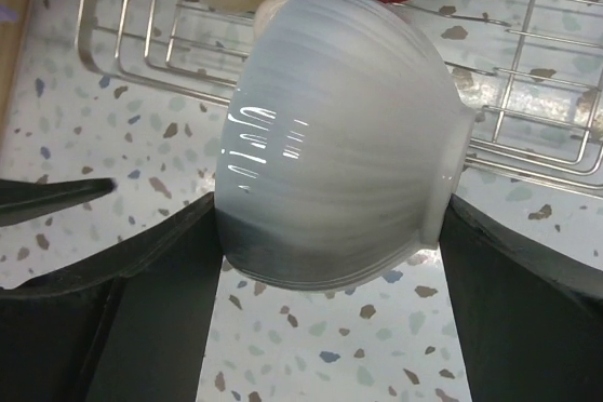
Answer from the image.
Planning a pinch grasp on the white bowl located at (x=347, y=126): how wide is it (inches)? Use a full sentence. The estimated width of the white bowl located at (x=347, y=126) is 2.8 inches.
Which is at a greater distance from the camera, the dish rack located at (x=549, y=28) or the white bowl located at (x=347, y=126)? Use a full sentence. Of the dish rack located at (x=549, y=28) and the white bowl located at (x=347, y=126), the one with the larger depth is the dish rack.
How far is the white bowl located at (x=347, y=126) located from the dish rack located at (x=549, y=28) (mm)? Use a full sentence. distance from the white bowl located at (x=347, y=126) to the dish rack located at (x=549, y=28) is roughly 292 millimetres
